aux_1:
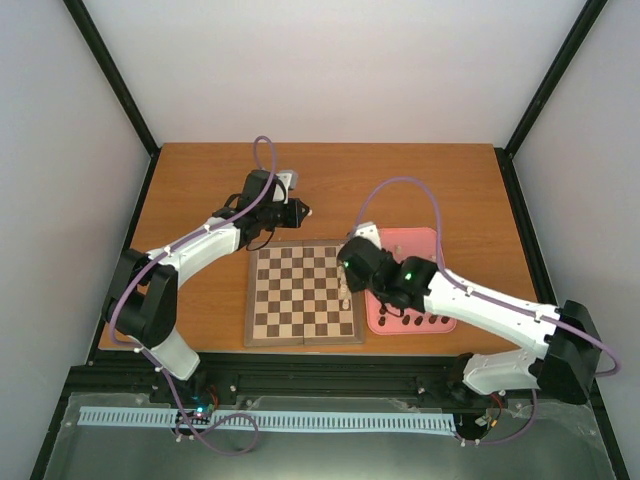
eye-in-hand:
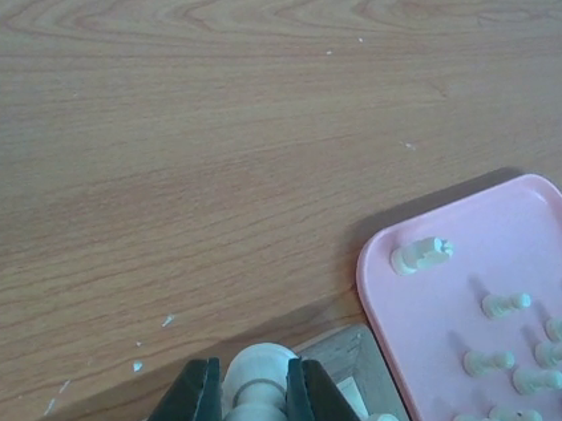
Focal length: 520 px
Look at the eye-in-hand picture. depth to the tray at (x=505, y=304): 33.3 cm
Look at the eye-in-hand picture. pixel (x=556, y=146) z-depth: 45.6 cm
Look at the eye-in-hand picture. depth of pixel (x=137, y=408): 21.9 cm
